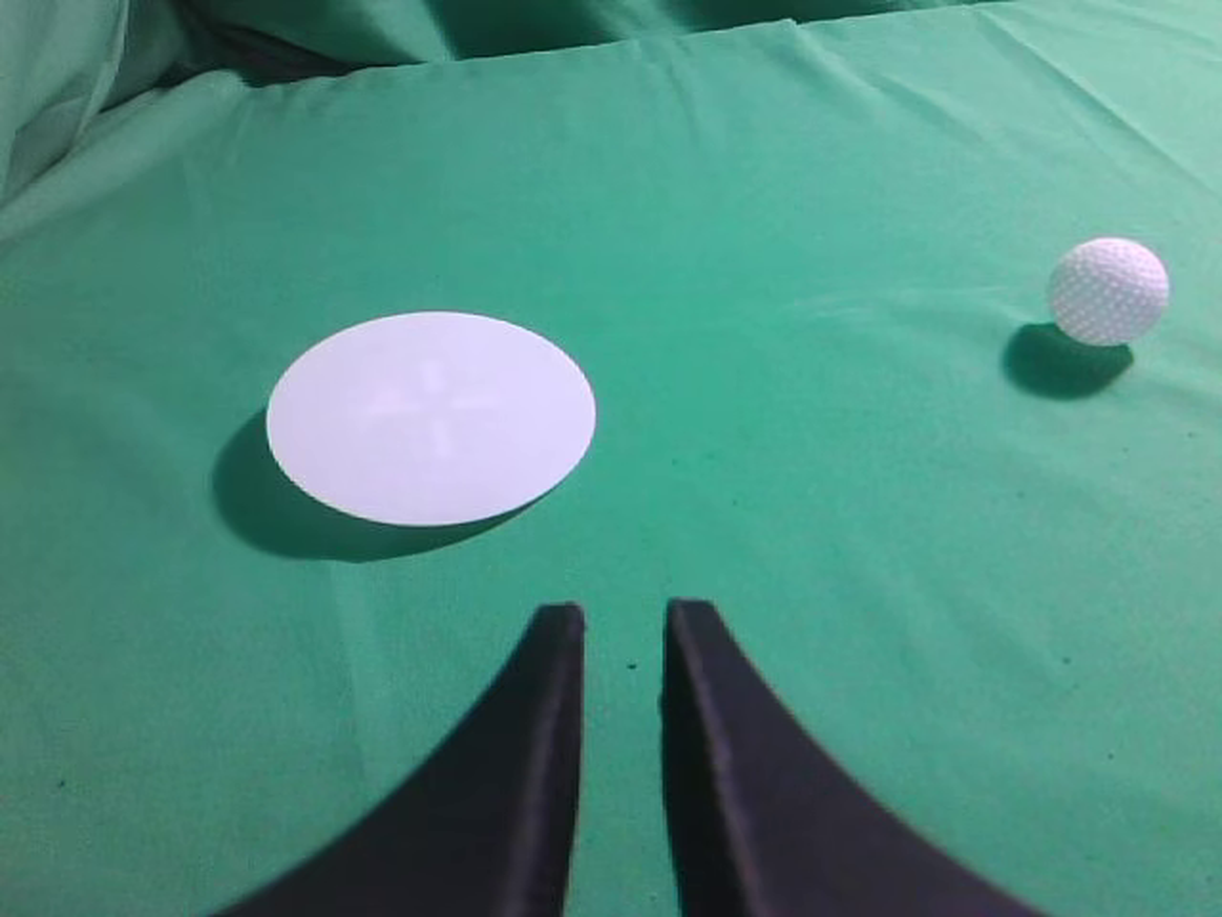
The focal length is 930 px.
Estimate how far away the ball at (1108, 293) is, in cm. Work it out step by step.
Actual size: about 3.8 cm
Edge pixels: (1108, 237), (1108, 346)
Apparent size = 346 - 237 = 109 px
Distance = focal length * actual size / apparent size = 930 * 3.8 / 109 = 32.4 cm
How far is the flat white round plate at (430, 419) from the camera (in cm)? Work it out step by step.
Actual size: about 10.9 cm
Edge pixels: (266, 419), (594, 419)
Apparent size = 594 - 266 = 328 px
Distance = focal length * actual size / apparent size = 930 * 10.9 / 328 = 30.9 cm
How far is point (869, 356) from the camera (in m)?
0.34
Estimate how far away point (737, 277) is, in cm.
38.5
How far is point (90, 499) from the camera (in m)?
0.30
